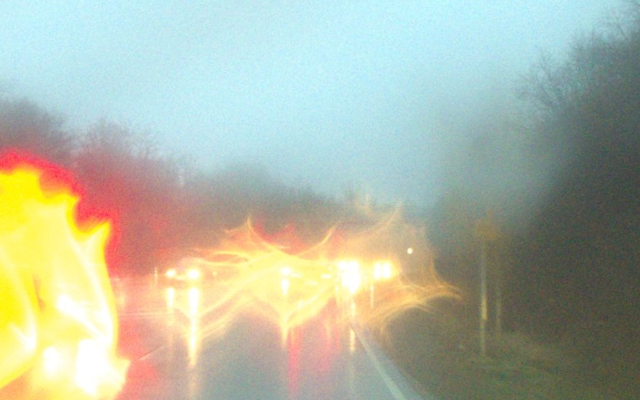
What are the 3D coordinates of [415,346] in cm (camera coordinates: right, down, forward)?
(194, 283, 2316)

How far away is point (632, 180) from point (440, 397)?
9447mm

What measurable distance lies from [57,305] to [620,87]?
12.5m

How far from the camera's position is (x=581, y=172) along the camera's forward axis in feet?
87.9

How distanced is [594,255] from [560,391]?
1008cm

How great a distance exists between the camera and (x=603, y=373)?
2002 centimetres

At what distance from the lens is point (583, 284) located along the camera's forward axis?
82.9 feet

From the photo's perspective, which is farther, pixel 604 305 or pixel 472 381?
pixel 604 305

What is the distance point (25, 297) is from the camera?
685 inches

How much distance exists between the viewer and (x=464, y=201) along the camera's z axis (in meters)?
18.9

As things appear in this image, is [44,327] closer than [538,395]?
No

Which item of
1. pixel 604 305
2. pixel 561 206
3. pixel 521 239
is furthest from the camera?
pixel 561 206

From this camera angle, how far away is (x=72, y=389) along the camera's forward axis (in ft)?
57.0

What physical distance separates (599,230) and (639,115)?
370 centimetres

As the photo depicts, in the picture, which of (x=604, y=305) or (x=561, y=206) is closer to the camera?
(x=604, y=305)

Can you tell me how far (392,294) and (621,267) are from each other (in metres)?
21.2

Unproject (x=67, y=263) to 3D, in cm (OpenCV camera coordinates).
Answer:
(-390, 95, 1763)

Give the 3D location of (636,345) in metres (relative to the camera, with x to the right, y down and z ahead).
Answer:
(5.48, 2.40, 19.84)

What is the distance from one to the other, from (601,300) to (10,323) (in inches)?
505

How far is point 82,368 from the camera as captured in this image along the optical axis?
1738cm

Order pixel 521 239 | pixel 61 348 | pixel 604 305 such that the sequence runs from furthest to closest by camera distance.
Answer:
1. pixel 604 305
2. pixel 521 239
3. pixel 61 348

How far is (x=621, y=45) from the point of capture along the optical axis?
86.2ft

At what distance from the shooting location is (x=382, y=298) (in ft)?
141
